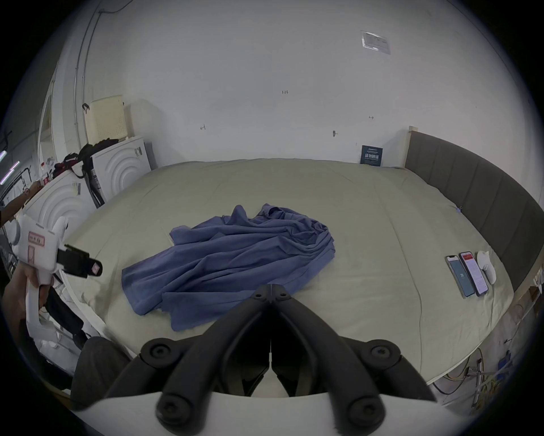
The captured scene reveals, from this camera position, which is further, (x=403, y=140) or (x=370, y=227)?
(x=403, y=140)

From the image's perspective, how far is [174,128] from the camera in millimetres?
1072

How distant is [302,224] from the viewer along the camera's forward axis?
1.176ft

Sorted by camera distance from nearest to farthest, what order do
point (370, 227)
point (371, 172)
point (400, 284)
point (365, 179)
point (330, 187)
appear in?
point (400, 284)
point (370, 227)
point (330, 187)
point (365, 179)
point (371, 172)

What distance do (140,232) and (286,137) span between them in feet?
3.36

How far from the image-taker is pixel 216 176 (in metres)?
0.76

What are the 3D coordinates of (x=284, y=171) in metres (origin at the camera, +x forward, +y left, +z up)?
(0.786, -0.063, 0.235)

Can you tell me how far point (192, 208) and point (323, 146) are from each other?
94.8cm

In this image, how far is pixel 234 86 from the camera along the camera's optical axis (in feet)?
2.82

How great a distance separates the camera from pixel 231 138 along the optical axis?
42.71 inches

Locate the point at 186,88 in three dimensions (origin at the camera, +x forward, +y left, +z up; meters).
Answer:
(0.873, 0.667, 1.011)

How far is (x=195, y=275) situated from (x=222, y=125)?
1.14 m

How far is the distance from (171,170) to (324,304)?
1.20 metres

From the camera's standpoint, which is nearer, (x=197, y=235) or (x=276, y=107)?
(x=197, y=235)

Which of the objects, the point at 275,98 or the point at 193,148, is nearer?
the point at 275,98

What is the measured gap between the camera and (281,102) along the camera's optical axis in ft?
2.95

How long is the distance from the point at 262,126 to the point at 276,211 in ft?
2.84

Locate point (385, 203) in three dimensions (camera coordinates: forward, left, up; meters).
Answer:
(0.492, -0.415, 0.053)

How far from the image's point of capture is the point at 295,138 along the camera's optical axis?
1028 mm

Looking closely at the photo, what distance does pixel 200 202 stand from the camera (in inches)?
21.57

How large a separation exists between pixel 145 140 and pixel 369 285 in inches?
75.94

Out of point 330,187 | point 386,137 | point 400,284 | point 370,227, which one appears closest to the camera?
point 400,284

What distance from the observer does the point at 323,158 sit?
108.0 centimetres
